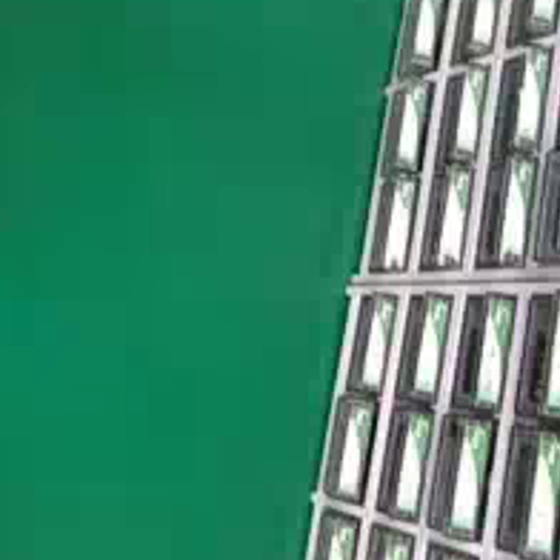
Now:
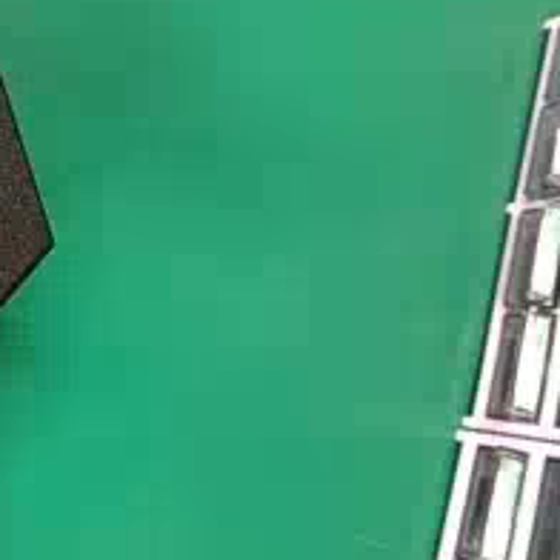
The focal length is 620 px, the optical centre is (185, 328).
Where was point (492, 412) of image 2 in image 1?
[373, 267]
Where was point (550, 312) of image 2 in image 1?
[415, 177]
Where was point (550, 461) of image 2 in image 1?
[413, 299]
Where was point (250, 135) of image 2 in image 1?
[130, 42]
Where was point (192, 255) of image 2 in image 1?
[88, 148]
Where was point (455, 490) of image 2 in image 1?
[346, 336]
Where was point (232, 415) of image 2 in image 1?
[136, 278]
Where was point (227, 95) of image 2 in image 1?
[105, 9]
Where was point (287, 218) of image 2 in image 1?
[170, 112]
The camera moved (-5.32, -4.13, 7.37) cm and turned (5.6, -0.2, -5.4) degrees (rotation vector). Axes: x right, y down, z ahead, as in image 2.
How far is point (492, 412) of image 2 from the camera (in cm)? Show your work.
Match in image 1: (373, 267)
Lens distortion: small
Without the rotation = (373, 267) rotated by (-5.6, 0.2, 5.4) degrees = (377, 346)
Parallax in x = 377 - 492 = -115 px
Pixels from centre = 377 - 185 = 192 px
Depth = (focal length · move right - pixels from centre · move ahead) / parallax = (620 · (-5.32) - 192 · 7.37) / (-115) = (-3298.4 - 1415.04) / (-115) = -4713.44 / (-115) = 41.0 cm
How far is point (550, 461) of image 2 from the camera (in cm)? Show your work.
Match in image 1: (413, 299)
Lens distortion: small
Without the rotation = (413, 299) rotated by (-5.6, 0.2, 5.4) degrees = (415, 381)
Parallax in x = 415 - 550 = -135 px
Pixels from centre = 415 - 185 = 230 px
Depth = (focal length · move right - pixels from centre · move ahead) / parallax = (620 · (-5.32) - 230 · 7.37) / (-135) = (-3298.4 - 1695.1) / (-135) = -4993.5 / (-135) = 37.0 cm
